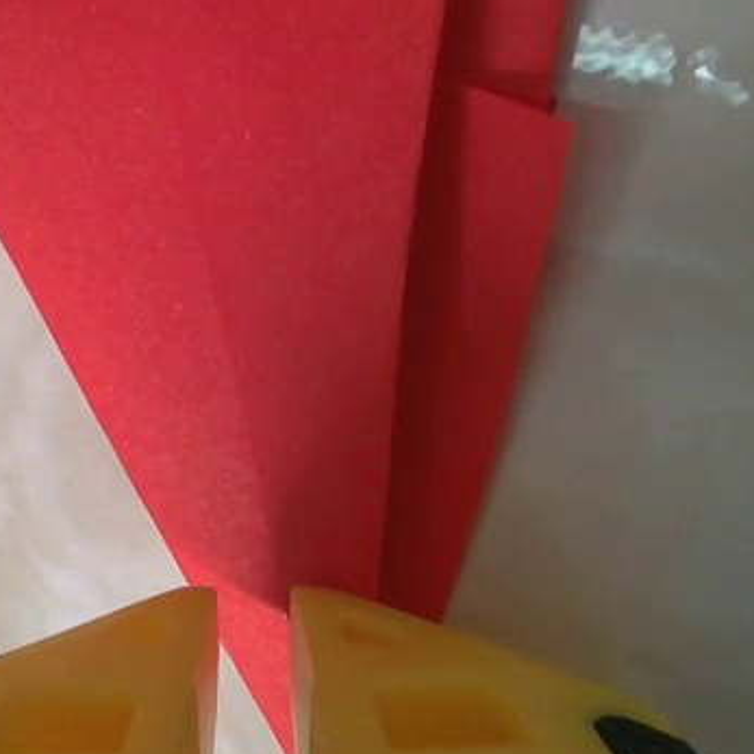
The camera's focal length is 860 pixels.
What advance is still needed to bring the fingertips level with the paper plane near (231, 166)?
0.5 in
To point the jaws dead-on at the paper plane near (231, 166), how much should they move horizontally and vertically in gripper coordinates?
0.1 in left, 1.9 in up
